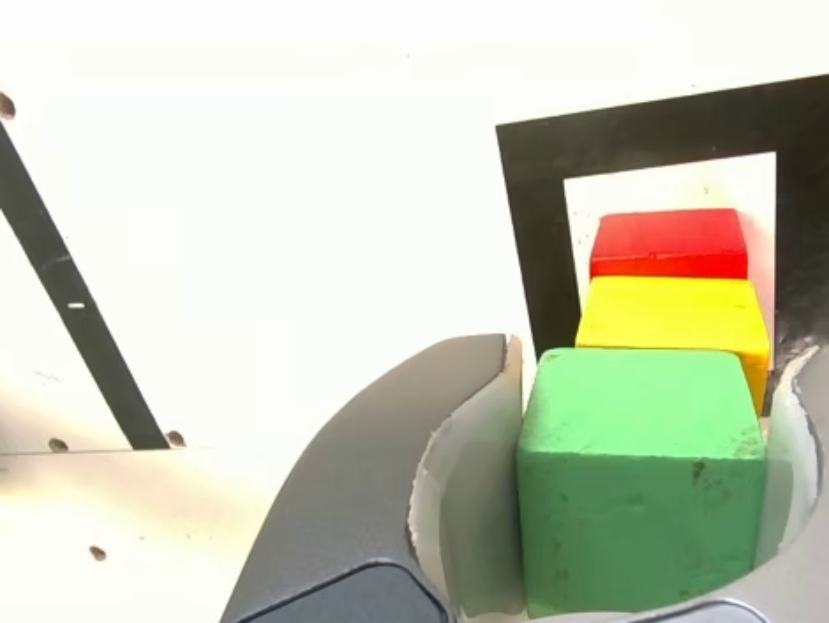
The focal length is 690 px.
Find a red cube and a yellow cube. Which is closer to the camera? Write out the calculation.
Red cube: at (671, 246), depth: about 18.1 cm
Yellow cube: at (674, 315), depth: about 15.8 cm
Depths: 15.8 < 18.1
Closer to the camera: yellow cube
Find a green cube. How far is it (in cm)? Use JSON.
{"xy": [641, 486], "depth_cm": 10.7}
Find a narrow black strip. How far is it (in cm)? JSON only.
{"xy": [46, 263], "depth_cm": 26.2}
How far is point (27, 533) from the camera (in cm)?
35.4
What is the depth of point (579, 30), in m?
0.19
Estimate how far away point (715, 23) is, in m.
0.18
